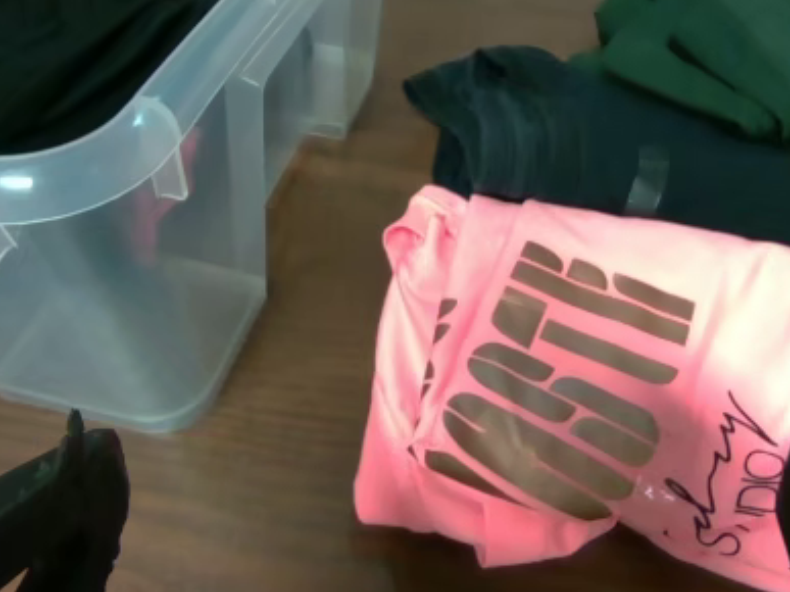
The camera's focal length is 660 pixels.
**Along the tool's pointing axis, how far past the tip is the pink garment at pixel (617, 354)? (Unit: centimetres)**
10.4 cm

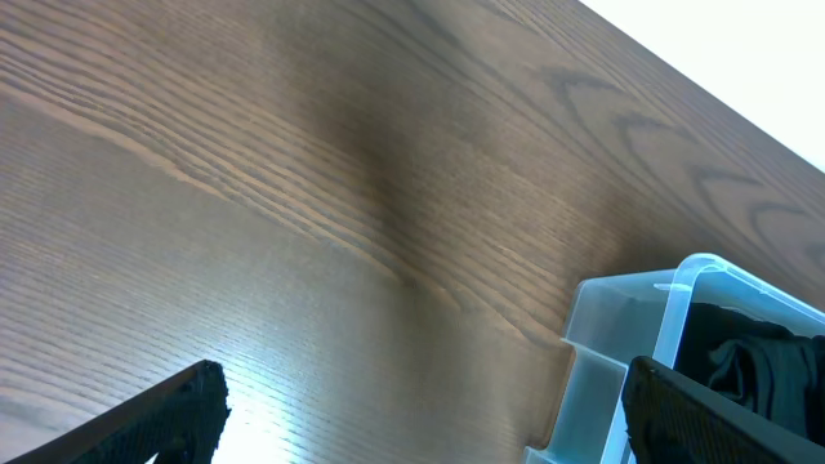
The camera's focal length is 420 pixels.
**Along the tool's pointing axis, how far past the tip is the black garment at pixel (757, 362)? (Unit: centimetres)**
14.0 cm

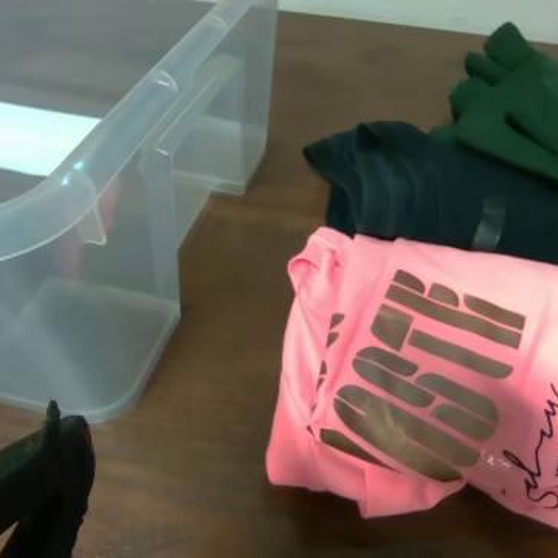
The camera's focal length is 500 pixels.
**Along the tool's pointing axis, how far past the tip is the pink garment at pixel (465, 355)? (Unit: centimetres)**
10.4 cm

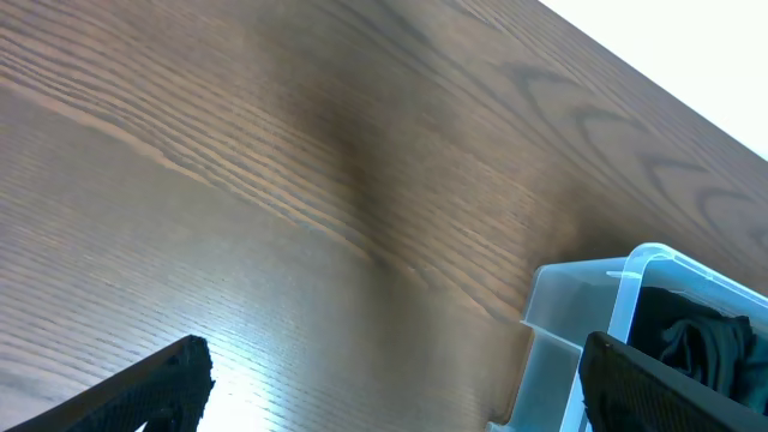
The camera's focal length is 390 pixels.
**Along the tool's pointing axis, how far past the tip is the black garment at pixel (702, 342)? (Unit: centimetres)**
13.8 cm

